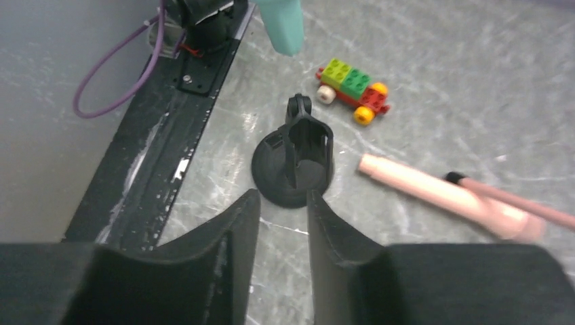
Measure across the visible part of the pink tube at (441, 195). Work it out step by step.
Actual span ≈ 23.5 cm
Edge pixels: (361, 162), (540, 236)
Apparent span = √((540 − 361)² + (236 − 162)²) = 194 px
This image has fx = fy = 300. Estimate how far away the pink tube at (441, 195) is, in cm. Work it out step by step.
Distance from the camera = focal length × actual span / apparent span = 300 × 23.5 / 194 = 36.3 cm
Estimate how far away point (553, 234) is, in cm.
39.4
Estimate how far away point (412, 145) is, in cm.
43.3
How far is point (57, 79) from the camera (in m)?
0.453
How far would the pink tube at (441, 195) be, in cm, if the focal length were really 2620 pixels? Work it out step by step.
Distance from the camera = focal length × actual span / apparent span = 2620 × 23.5 / 194 = 317.4 cm
